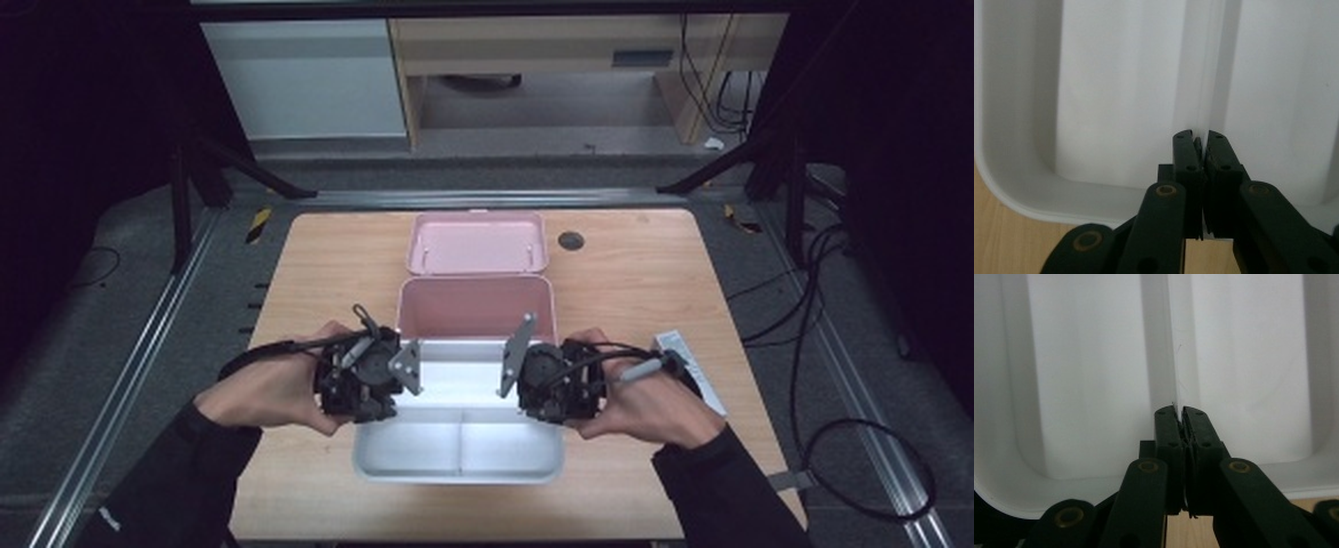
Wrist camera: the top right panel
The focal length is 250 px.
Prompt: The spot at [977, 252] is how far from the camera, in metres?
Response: 0.341 metres or so.

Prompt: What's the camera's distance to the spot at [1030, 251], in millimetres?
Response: Roughly 327 millimetres from the viewpoint.

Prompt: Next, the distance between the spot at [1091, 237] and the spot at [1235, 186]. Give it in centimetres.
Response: About 4.6 centimetres apart.

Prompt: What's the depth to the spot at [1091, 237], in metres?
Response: Maybe 0.059 metres.

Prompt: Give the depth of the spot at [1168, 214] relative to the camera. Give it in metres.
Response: Somewhere near 0.064 metres.

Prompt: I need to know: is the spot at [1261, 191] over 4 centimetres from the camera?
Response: yes

